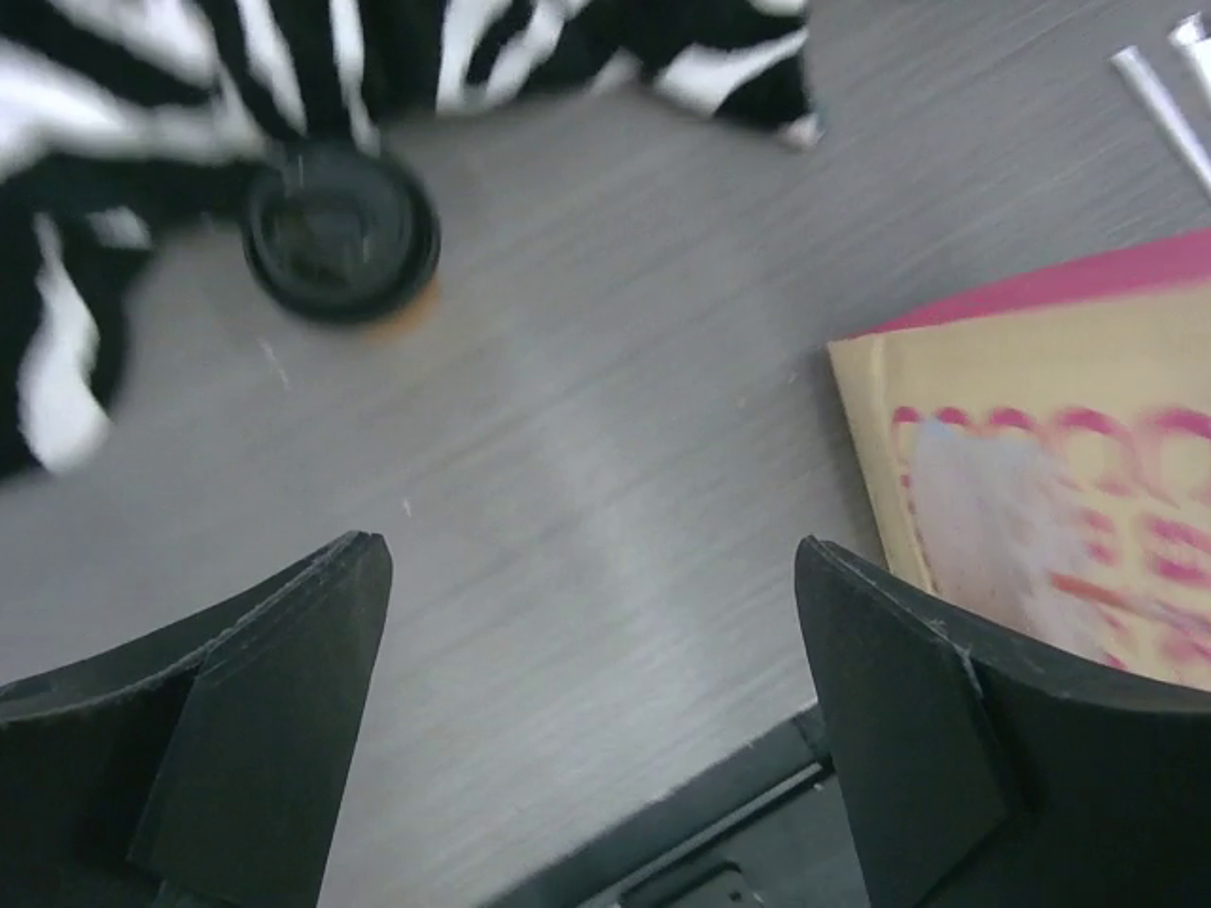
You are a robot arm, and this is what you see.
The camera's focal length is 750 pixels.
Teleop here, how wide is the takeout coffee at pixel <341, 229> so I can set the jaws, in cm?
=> Approx. 8.6 cm
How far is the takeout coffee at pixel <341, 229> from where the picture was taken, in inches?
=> Approx. 12.9 in
